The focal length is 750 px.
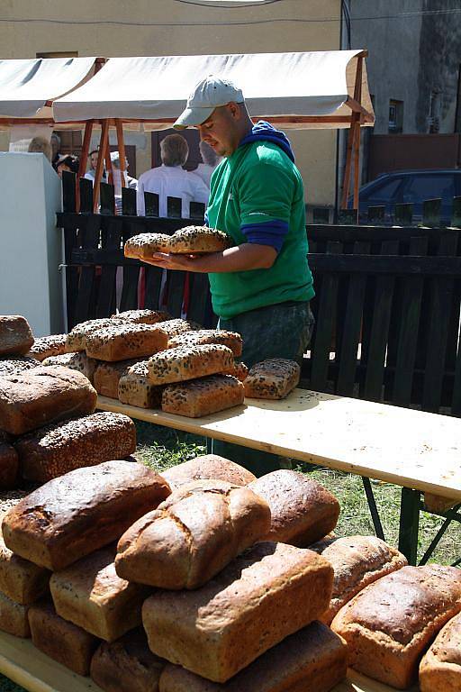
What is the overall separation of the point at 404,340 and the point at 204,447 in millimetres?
1524

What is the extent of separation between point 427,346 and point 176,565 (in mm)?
3892

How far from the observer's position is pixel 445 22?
19.7m

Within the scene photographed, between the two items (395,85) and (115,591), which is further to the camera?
(395,85)

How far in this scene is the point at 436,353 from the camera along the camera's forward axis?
4969 mm

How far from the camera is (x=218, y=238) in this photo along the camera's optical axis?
10.0ft

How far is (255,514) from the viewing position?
5.27 ft

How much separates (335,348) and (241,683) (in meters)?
4.12

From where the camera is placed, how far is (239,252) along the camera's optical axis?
9.75ft

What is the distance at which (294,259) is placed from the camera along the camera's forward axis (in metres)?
3.19

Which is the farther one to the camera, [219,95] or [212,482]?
[219,95]

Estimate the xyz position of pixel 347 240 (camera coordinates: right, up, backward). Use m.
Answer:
(0.79, 0.72, -5.10)

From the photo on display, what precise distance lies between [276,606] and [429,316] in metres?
3.84

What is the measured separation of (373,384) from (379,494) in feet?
3.77

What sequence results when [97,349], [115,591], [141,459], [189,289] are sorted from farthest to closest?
[189,289] > [141,459] > [97,349] > [115,591]

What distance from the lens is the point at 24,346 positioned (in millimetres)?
2545

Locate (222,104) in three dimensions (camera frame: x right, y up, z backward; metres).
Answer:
(-0.03, 0.97, -3.00)

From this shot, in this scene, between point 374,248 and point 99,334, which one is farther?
point 374,248

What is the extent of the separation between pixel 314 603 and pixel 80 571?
51 cm

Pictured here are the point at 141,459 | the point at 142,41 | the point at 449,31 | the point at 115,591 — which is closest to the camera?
the point at 115,591

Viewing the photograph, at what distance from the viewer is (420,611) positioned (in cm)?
163

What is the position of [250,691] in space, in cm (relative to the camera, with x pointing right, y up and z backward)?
(4, -65, -141)

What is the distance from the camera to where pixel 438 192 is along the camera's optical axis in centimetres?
1139
